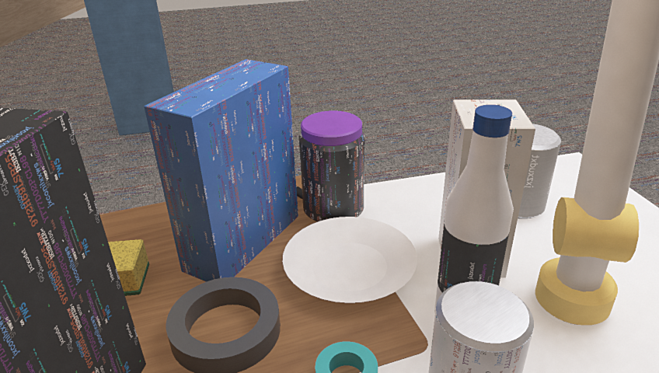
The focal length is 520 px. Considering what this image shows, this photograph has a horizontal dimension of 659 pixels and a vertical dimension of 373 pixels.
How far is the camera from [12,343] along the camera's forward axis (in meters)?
0.327

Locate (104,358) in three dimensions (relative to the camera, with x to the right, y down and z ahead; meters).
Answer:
(-0.187, 0.143, 0.429)

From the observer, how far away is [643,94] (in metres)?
0.444

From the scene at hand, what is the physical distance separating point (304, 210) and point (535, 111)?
212.5 cm

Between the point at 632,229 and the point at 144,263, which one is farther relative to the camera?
the point at 144,263

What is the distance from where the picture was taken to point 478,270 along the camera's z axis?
0.479 m

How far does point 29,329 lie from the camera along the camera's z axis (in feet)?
1.118

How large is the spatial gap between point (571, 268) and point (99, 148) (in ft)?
7.175

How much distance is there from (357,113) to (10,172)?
7.515 ft

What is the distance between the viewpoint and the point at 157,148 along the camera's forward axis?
527mm

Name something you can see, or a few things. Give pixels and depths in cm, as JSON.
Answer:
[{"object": "jar", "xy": [332, 165], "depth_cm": 63.7}, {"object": "bottle", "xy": [479, 207], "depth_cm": 45.0}, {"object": "box", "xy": [226, 165], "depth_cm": 54.2}]

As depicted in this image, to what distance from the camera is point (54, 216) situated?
14.07 inches

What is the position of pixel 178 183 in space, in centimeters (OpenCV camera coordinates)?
(-15.7, -0.3, 53.7)

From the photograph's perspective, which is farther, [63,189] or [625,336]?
[625,336]

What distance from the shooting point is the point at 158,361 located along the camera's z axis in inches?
19.82

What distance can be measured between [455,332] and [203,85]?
35.7 cm

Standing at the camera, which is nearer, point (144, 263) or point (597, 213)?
point (597, 213)

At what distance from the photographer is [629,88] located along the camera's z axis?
44.2 centimetres
